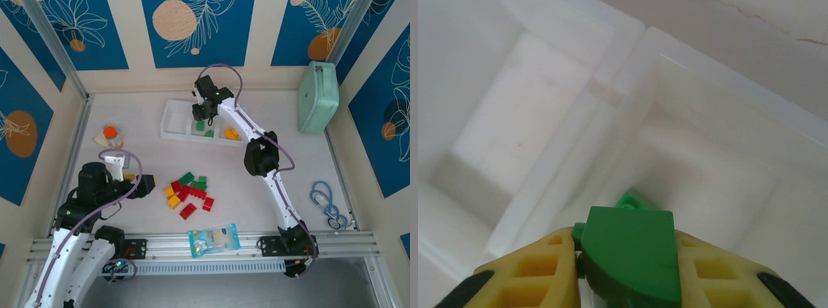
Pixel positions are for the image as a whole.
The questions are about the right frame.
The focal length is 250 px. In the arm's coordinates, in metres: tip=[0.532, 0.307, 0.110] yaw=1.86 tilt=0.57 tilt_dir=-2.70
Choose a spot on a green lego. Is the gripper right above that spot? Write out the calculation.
Green lego: at (632, 257)
Where the gripper would land: (625, 244)
Error right in the picture ≈ 0.004 m
Error up in the picture ≈ 0.003 m
Picture right, in the arm's axes = (cos(yaw), sin(yaw)) = (cos(1.86), sin(1.86)) = (-0.285, 0.958)
Picture up, in the arm's axes = (-sin(yaw), cos(yaw)) = (-0.958, -0.285)
Move = error right × picture right + error up × picture up = 0.004 × (-0.285, 0.958) + 0.003 × (-0.958, -0.285) = (-0.004, 0.003) m
Goal = tip + move = (0.532, 0.307) + (-0.004, 0.003) = (0.528, 0.310) m
Distance to move = √((-0.004)² + 0.003²) = 0.005 m
Lined up (within 0.02 m)? 0.005 < 0.02, so yes
